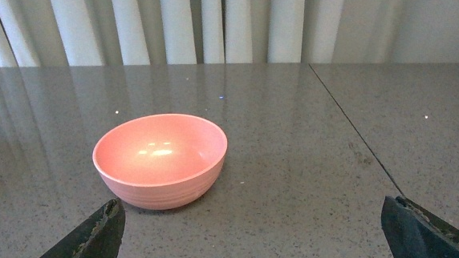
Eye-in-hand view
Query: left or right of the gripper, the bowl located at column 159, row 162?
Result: left
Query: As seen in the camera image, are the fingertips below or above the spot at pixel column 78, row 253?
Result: above
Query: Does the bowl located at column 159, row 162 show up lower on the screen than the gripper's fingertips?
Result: no
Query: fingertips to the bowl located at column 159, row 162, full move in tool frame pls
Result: 8.1 centimetres left / 15.8 centimetres down / 24.7 centimetres forward
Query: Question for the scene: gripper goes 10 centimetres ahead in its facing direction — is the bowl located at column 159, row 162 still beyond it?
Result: yes
